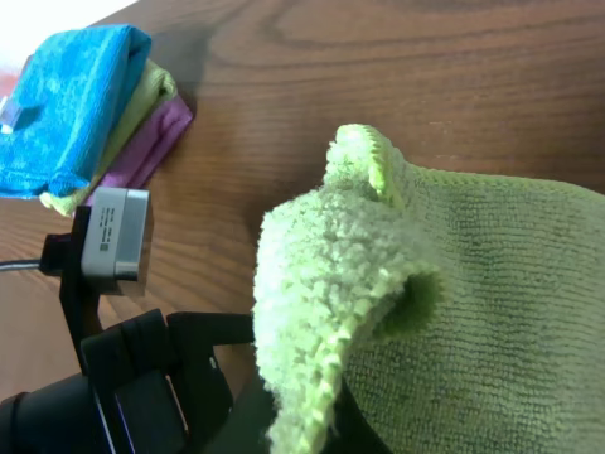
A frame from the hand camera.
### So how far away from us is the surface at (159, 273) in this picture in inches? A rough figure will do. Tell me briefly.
12 in, roughly.

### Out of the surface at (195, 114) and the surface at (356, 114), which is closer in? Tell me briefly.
It looks like the surface at (356, 114) is nearer.

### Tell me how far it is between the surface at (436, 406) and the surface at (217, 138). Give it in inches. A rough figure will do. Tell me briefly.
It comes to 10 in.

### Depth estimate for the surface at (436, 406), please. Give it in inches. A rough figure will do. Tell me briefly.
5 in, roughly.

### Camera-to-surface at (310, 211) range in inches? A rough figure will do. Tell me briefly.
Roughly 4 in from the viewpoint.

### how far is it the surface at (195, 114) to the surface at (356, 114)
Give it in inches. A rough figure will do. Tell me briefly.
That's roughly 6 in.

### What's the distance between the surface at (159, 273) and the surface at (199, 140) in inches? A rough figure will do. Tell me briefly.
It's about 4 in.

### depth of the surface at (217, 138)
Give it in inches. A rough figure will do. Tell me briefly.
I'd estimate 12 in.

